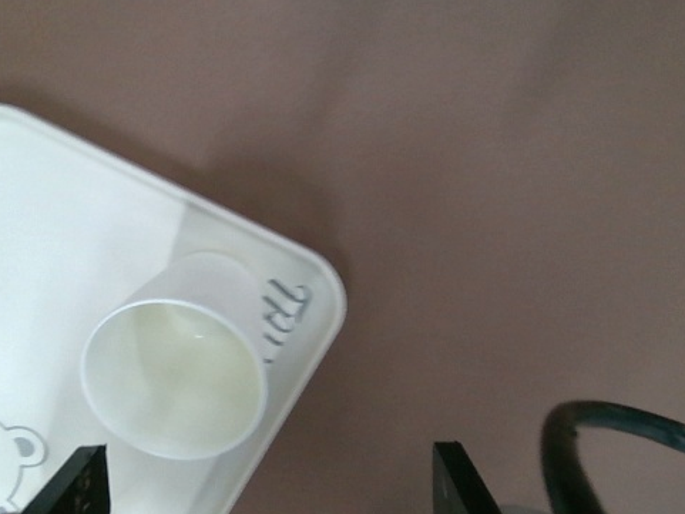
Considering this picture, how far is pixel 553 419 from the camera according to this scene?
0.528ft

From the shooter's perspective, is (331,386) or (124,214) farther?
(331,386)

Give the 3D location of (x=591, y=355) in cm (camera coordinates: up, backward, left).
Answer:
(-5.5, -31.7, -13.9)

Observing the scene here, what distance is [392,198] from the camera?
0.282 metres

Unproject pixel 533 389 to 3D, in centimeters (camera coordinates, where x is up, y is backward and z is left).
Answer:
(-7.6, -32.4, -10.9)

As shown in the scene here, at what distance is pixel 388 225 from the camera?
287 mm

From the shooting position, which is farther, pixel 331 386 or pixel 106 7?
pixel 331 386

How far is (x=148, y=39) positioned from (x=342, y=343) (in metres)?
0.186

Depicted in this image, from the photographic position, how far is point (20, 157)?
264 mm

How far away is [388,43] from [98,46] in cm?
13.6

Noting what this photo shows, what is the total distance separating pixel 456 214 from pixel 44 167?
0.210 meters

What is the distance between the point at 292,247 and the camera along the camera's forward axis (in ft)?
0.919

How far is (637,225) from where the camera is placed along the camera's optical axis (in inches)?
11.43

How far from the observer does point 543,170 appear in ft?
0.914

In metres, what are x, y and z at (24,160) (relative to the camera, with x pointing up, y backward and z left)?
(0.049, -0.265, 0.159)

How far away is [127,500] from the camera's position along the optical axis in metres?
0.342

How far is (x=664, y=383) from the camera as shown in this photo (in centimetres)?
32.5

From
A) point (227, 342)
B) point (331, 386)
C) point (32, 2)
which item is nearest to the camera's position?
point (32, 2)

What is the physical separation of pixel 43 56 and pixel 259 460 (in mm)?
249

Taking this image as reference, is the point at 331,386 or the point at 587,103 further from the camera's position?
the point at 331,386

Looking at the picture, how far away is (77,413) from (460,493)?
0.900 feet

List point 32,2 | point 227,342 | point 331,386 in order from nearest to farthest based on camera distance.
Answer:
point 32,2 → point 227,342 → point 331,386

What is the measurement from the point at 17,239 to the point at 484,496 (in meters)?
0.264
